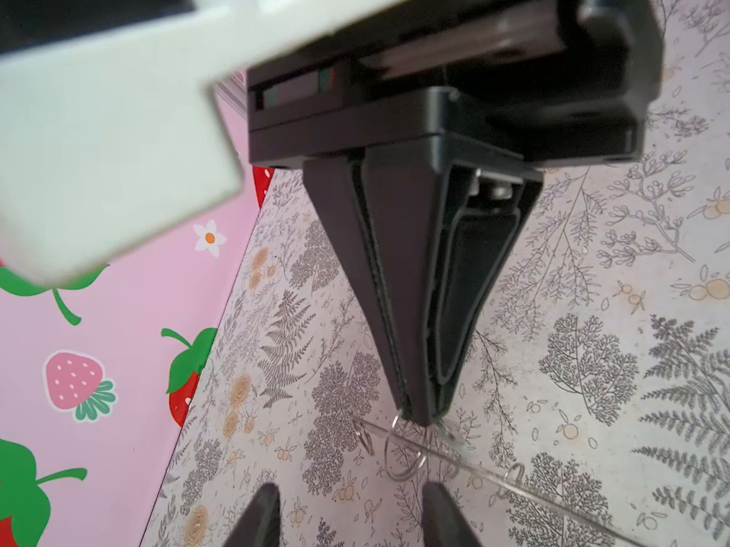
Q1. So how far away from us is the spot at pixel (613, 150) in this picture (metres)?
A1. about 0.102 metres

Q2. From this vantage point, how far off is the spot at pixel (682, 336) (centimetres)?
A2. about 25.6 centimetres

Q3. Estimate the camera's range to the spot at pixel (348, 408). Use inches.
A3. about 15.6 inches

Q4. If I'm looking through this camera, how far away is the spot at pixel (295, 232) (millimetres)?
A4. about 630 millimetres

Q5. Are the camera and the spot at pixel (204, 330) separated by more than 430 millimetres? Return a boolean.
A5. true

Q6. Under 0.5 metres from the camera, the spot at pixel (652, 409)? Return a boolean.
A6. true

